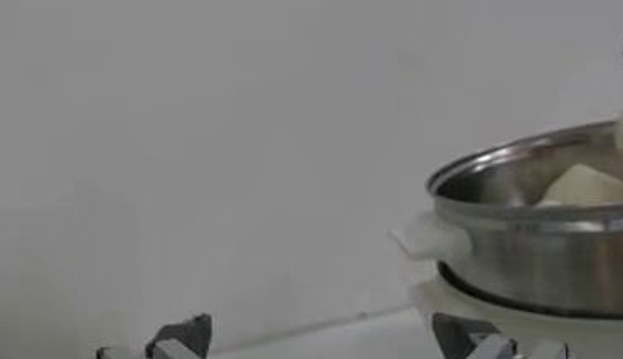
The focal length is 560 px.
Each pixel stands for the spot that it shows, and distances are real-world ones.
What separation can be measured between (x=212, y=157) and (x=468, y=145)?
1.101 ft

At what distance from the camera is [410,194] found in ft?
2.442

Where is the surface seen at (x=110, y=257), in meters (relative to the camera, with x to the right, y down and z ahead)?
(-0.259, 0.100, 0.702)

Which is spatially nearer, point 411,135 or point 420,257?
point 420,257

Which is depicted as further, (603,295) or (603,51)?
(603,51)

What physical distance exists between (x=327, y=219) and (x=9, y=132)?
408 mm

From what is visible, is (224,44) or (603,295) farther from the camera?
(224,44)

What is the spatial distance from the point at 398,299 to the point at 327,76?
0.319 metres

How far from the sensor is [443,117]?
2.389ft

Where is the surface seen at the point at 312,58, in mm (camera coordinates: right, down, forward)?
(1, -150, 694)

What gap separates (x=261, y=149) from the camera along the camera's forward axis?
27.79 inches

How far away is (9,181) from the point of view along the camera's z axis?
0.663 metres

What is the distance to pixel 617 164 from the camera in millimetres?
548

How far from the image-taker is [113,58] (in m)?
0.657

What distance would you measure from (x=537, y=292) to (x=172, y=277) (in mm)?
492

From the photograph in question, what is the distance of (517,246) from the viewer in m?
0.358

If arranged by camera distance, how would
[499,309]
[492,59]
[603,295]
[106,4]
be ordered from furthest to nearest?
[492,59] > [106,4] > [499,309] > [603,295]

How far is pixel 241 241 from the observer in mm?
724

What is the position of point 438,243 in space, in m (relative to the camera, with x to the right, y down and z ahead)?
(0.092, 0.046, 0.402)

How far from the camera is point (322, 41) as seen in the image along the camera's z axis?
69.2 cm

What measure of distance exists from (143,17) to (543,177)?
48.1cm

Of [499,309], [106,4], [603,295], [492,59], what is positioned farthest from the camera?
[492,59]

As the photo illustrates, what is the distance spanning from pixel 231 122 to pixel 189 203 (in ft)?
0.382
